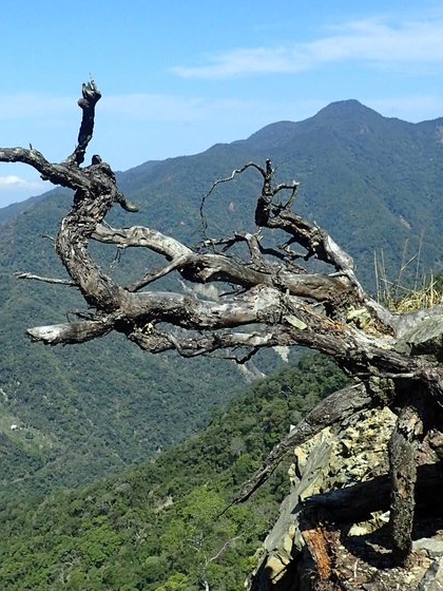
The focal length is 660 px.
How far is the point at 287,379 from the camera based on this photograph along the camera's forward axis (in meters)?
69.5

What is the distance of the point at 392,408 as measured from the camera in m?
4.87

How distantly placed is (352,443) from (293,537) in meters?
2.51

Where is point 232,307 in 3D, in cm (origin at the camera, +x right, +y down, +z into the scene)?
(7, 9, 476)

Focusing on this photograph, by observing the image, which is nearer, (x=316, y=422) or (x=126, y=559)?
(x=316, y=422)

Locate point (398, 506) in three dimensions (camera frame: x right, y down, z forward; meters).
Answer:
(1.18, 1.42, 4.50)

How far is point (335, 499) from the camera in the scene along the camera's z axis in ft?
18.3

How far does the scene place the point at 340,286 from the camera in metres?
5.36

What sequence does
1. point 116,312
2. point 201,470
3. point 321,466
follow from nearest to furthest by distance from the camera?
point 116,312, point 321,466, point 201,470

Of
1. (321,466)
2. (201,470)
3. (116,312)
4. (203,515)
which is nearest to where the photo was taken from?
(116,312)

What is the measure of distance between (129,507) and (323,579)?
67954 mm

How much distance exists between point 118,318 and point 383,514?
9.16 feet

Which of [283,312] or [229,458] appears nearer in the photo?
[283,312]

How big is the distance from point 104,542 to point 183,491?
9441mm

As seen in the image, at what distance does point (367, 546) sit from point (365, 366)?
4.76 ft

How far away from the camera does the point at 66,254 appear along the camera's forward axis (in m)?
4.61

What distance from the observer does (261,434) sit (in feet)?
200

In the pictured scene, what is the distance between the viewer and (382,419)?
8.37m

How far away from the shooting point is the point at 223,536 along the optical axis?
150 ft

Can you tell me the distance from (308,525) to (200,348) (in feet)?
6.26

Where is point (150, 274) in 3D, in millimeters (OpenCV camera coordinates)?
(-509, -139, 4704)

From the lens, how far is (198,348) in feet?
14.9

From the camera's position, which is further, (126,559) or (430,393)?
(126,559)
